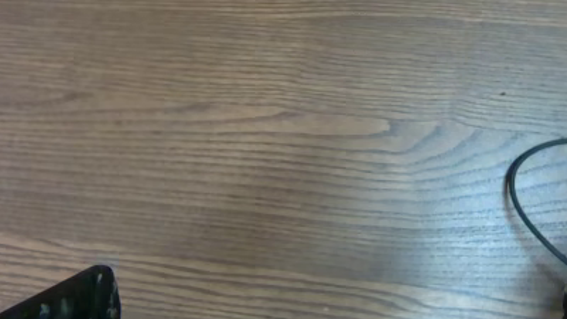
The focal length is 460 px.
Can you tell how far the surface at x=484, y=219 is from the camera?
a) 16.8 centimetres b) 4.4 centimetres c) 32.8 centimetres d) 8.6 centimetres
c
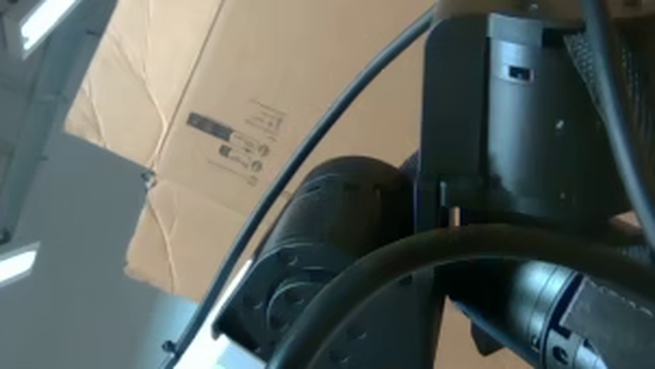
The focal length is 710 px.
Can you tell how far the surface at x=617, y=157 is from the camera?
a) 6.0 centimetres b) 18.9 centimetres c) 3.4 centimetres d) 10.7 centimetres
b
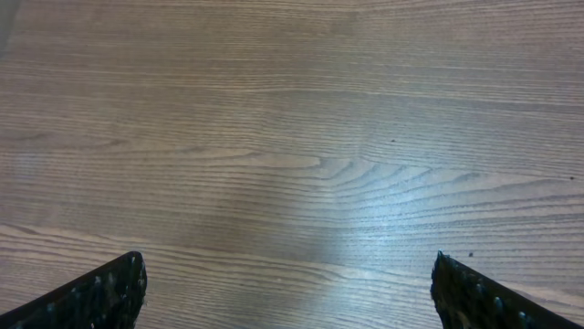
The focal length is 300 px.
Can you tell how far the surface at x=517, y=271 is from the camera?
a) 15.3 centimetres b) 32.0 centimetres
b
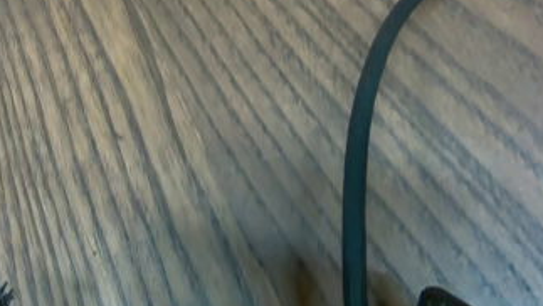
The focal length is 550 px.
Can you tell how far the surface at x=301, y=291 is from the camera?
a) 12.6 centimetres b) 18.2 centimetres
a
